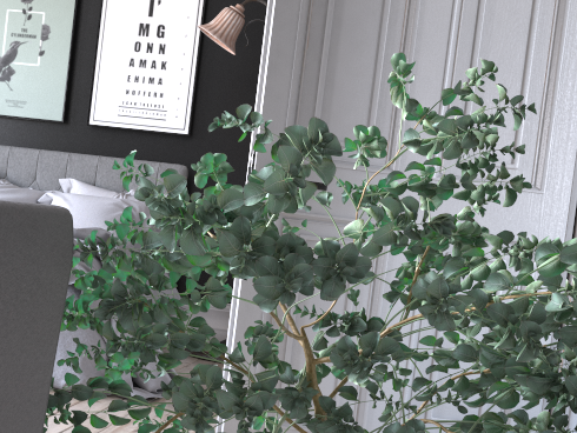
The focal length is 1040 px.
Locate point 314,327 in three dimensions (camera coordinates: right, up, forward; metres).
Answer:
(0.04, -0.17, 1.57)

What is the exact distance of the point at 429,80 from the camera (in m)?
3.43

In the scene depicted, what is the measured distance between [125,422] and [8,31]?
270 inches

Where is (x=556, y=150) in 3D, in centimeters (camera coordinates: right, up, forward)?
(87, 21, 350)

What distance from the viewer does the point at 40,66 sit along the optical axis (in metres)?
7.85

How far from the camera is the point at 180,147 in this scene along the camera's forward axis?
306 inches

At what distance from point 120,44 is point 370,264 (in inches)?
271

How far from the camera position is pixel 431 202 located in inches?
71.4

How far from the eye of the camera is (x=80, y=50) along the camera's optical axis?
7873 mm

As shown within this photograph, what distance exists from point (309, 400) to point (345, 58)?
2032 millimetres

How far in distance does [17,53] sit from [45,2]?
17.1 inches

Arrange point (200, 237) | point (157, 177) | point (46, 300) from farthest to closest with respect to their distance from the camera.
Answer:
point (157, 177), point (46, 300), point (200, 237)

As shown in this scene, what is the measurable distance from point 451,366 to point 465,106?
7.07ft

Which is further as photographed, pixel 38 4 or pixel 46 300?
pixel 38 4

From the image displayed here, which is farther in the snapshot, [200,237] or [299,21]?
[299,21]

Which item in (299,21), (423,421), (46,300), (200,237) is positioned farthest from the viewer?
(299,21)

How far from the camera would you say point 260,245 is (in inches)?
45.1

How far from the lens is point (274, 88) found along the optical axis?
11.0 ft

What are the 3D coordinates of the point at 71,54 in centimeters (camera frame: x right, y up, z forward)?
(-163, 121, 782)

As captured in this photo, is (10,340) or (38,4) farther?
(38,4)

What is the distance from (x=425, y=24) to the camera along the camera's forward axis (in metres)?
3.43

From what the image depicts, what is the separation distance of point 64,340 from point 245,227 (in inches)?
151

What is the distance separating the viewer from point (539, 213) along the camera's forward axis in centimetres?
349
